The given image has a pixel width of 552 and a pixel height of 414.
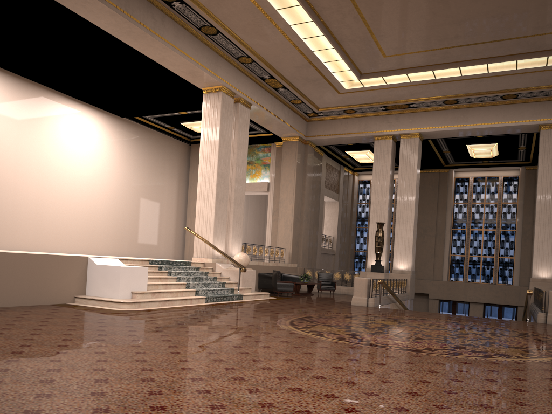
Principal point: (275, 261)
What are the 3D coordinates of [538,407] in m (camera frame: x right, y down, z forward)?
(2.16, 1.20, 3.90)

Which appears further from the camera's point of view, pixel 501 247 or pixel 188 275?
pixel 501 247

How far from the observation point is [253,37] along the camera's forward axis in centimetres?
1323

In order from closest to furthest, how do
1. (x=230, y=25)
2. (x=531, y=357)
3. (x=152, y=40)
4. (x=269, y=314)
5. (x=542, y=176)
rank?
1. (x=531, y=357)
2. (x=269, y=314)
3. (x=152, y=40)
4. (x=230, y=25)
5. (x=542, y=176)

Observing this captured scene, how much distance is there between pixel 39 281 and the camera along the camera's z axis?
8977 mm

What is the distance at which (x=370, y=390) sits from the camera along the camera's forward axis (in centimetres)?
414

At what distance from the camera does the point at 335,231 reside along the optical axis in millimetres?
24529

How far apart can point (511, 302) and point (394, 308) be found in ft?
31.6

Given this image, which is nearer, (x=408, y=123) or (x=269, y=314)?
(x=269, y=314)

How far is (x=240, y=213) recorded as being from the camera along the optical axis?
622 inches

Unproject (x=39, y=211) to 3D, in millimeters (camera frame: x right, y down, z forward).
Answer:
(-7687, -1620, 15410)

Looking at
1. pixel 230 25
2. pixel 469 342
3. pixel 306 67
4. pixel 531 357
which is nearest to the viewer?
pixel 531 357

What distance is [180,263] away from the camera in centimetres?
1349

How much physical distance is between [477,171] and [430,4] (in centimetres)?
1427

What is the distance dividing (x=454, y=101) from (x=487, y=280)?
33.6 feet

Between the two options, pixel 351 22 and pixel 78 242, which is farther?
pixel 78 242

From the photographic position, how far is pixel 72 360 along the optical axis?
4588mm

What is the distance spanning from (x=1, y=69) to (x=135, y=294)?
30.3 feet

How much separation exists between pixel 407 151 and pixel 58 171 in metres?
12.6

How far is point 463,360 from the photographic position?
582 centimetres

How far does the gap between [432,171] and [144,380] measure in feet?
75.4

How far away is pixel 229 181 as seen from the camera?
1547cm

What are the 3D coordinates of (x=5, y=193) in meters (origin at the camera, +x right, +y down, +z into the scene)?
(-8.19, -2.06, 14.36)
